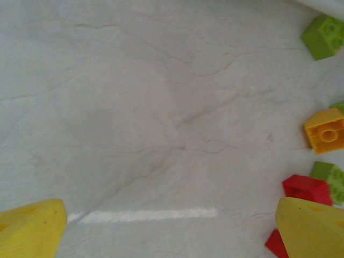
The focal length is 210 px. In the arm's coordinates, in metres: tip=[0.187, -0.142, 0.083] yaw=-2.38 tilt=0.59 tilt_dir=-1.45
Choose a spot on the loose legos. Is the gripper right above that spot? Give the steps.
Loose legos: at (324, 130)
Where the gripper would land: (135, 178)
Error right in the image ≈ 0.176 m
Error up in the image ≈ 0.034 m
Image right, in the arm's axes = (cos(yaw), sin(yaw)) = (cos(-2.38), sin(-2.38)) = (-0.724, -0.690)
Image up, in the arm's axes = (-sin(yaw), cos(yaw)) = (0.690, -0.724)
Move = error right · image right + error up · image up = 0.176 · (-0.724, -0.690) + 0.034 · (0.690, -0.724) = (-0.104, -0.146) m
Target = tip + move = (0.187, -0.142) + (-0.104, -0.146) = (0.083, -0.288) m
Distance to move = √((-0.104)² + (-0.146)²) = 0.179 m
Lined up (within 0.02 m)? 0.179 ≥ 0.02, so no
